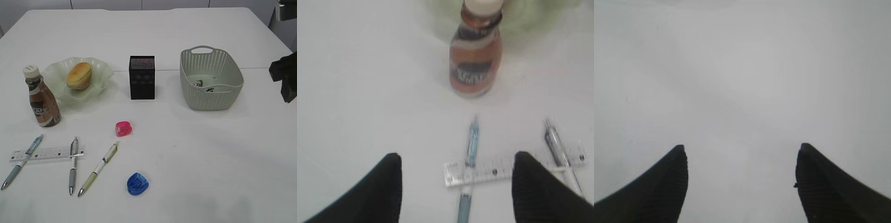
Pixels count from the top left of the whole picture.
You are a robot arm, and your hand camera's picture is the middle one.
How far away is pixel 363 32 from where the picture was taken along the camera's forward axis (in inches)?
16.34

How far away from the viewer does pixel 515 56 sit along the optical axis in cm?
39.9

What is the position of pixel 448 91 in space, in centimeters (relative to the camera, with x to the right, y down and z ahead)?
(0.4, -2.6, 38.0)

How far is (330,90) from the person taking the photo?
15.01 inches

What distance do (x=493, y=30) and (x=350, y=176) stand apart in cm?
22.3

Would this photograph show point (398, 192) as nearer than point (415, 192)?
Yes

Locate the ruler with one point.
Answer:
(509, 169)

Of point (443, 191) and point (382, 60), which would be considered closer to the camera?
point (443, 191)

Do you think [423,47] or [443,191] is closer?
[443,191]

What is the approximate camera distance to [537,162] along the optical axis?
0.352 ft

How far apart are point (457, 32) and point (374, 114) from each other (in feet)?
0.503

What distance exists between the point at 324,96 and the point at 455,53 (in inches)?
7.18

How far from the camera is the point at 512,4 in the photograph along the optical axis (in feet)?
1.423

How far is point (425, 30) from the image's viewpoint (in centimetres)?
41.6

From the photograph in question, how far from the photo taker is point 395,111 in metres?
0.370

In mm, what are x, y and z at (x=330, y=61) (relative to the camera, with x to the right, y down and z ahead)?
(-152, -67, 397)

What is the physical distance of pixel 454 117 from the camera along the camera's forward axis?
0.367 m

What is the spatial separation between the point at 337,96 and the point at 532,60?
0.258 meters

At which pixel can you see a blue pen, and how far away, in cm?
(466, 192), 32.5 cm
